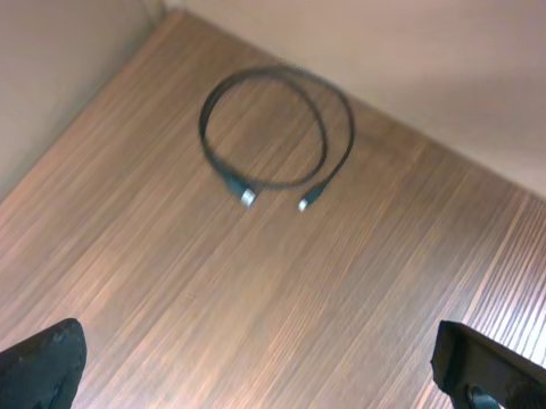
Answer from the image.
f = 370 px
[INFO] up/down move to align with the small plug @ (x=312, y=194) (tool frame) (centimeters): down by 9.3
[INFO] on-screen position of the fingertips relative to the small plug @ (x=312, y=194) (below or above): below
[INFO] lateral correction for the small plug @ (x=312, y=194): right
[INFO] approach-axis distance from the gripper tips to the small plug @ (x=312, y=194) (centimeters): 31.2
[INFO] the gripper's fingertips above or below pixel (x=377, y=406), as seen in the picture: above
